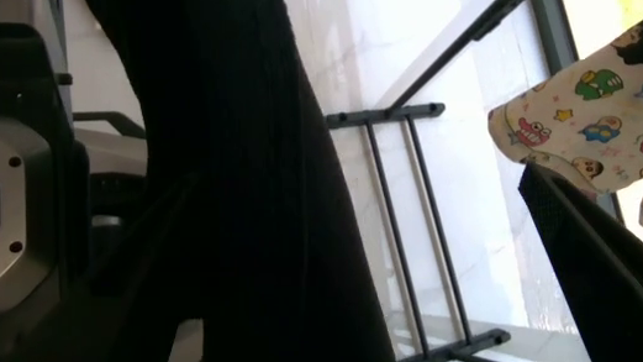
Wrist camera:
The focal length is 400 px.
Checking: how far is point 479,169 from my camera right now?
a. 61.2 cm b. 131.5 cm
b

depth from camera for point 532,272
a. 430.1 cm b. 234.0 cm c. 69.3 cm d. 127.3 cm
d

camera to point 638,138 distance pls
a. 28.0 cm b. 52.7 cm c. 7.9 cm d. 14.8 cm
b

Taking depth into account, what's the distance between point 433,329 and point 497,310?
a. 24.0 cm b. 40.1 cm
a

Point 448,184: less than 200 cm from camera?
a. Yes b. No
a

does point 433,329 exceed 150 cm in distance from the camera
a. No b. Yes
a

